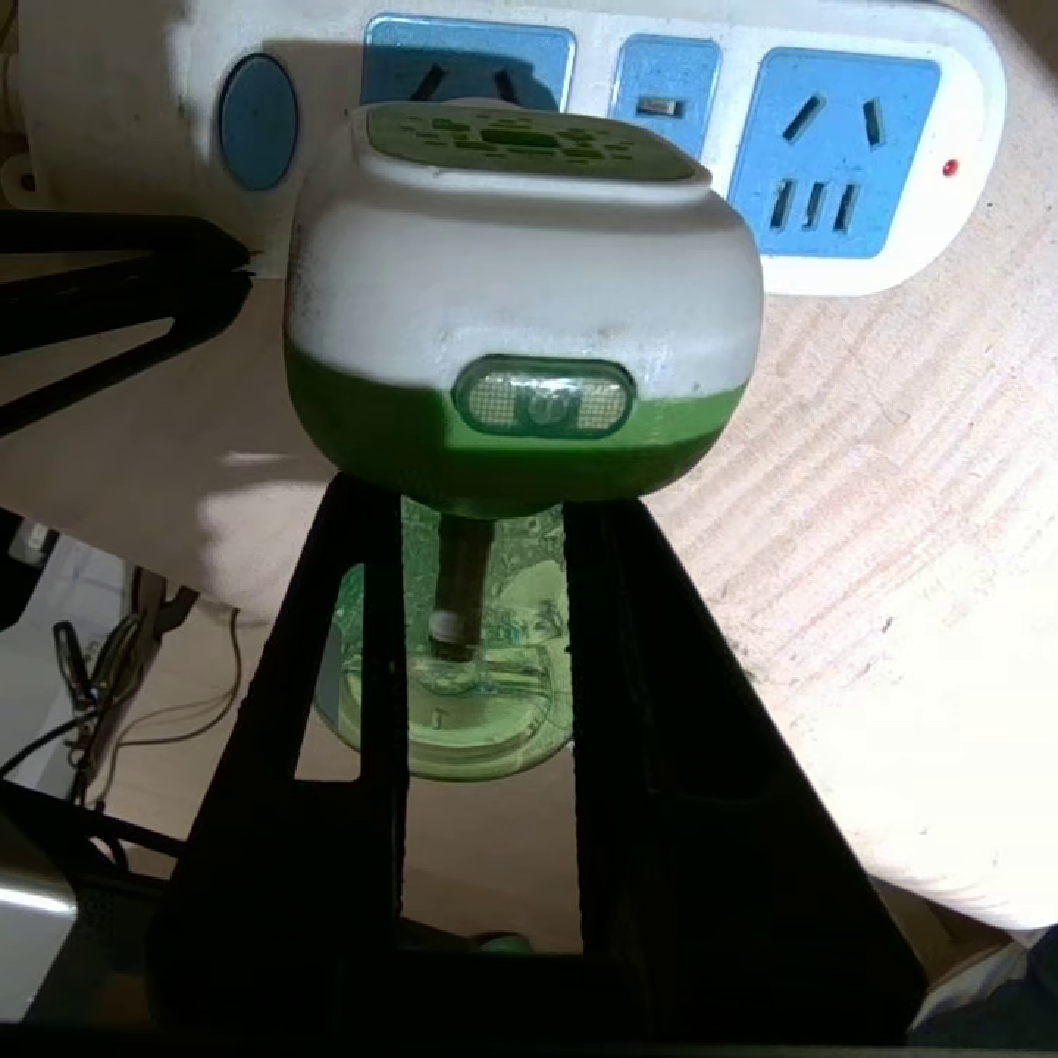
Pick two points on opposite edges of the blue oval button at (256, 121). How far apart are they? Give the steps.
Physical size ≈ 1.3 cm
Endpoints: (219, 121), (297, 121)
Size in the image = 297 − 219 = 78 px
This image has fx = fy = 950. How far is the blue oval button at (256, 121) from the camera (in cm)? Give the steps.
Depth = focal length × physical size ÷ size in the image = 950 × 1.3 ÷ 78 = 15.8 cm
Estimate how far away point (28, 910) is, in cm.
37.0
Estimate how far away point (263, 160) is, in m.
0.161
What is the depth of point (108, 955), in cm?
39.0
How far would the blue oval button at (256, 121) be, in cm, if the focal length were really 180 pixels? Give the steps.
Depth = focal length × physical size ÷ size in the image = 180 × 1.3 ÷ 78 = 3.0 cm
